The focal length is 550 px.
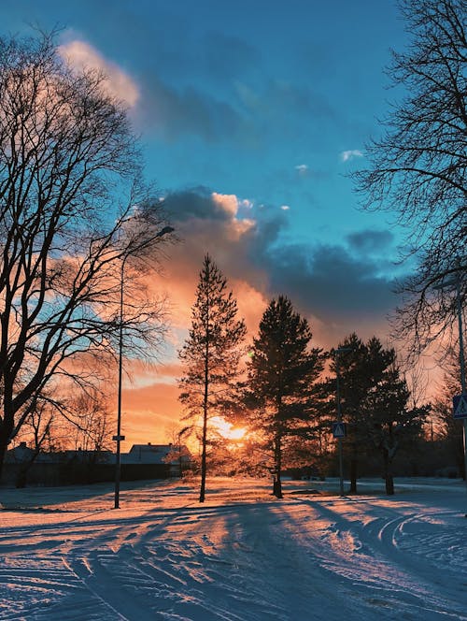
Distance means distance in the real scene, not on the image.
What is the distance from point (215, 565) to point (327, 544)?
136 inches

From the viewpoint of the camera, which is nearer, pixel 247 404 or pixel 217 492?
pixel 247 404

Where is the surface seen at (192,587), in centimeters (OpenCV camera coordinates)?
(-51, 349, 696)

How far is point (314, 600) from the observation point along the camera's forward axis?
6.36m

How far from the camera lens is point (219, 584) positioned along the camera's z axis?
23.5 feet

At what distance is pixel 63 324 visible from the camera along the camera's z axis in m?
16.1

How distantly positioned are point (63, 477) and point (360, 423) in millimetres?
41602

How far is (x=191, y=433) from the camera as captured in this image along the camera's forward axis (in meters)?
35.5

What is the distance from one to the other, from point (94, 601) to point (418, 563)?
17.7 ft

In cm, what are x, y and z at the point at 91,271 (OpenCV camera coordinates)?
(-434, -119, 1691)

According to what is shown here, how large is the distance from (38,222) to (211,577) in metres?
11.4

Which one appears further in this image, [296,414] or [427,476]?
[427,476]

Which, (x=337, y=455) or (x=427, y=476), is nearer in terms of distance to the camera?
(x=337, y=455)

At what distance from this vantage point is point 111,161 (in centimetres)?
1692

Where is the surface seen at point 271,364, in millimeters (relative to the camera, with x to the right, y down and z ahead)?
(2469, 3505, 36000)

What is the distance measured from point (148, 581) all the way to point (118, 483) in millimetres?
20459

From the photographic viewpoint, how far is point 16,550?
9.95 m

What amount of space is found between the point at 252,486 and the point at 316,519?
134 ft

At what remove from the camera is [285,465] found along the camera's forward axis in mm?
35219

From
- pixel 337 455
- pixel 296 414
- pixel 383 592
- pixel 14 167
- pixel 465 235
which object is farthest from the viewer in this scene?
pixel 337 455

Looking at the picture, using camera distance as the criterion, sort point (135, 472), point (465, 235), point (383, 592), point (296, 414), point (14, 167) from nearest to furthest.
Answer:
point (383, 592) < point (465, 235) < point (14, 167) < point (296, 414) < point (135, 472)

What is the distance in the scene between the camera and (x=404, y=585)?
7.17 m

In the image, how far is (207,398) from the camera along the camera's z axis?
3478 centimetres
